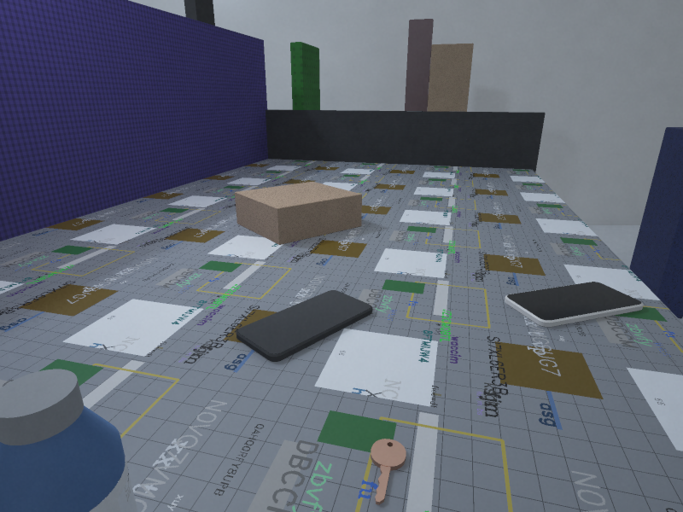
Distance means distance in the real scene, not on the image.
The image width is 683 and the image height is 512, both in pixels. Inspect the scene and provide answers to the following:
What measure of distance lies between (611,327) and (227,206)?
0.762 meters

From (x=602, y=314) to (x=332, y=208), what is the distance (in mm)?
438

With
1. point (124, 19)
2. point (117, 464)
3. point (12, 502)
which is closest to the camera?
point (12, 502)

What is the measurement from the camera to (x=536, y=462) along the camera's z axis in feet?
0.928

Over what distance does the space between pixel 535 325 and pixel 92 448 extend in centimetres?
41.7

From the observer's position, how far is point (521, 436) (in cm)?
30.4

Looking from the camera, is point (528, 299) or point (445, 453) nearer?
point (445, 453)

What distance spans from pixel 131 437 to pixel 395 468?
18.8 cm

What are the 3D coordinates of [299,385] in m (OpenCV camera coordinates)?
(-0.036, 0.109, 0.358)

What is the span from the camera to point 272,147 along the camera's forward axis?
5.479 ft

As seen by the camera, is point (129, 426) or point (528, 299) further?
point (528, 299)

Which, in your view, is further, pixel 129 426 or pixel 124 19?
pixel 124 19

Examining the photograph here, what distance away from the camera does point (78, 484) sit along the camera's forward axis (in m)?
0.168

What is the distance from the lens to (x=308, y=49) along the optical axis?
6.588ft

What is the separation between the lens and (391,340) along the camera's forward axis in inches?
16.68

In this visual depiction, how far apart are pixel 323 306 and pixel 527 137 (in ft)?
4.053

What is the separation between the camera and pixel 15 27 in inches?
27.73

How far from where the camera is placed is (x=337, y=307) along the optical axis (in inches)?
18.62

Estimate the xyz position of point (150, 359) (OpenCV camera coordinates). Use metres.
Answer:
(-0.177, 0.096, 0.392)

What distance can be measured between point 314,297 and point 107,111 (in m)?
0.715

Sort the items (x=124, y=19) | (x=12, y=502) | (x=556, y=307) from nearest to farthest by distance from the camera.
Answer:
(x=12, y=502), (x=556, y=307), (x=124, y=19)

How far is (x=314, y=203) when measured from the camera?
0.719 metres

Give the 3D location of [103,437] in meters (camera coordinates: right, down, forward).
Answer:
(-0.103, 0.078, 0.183)
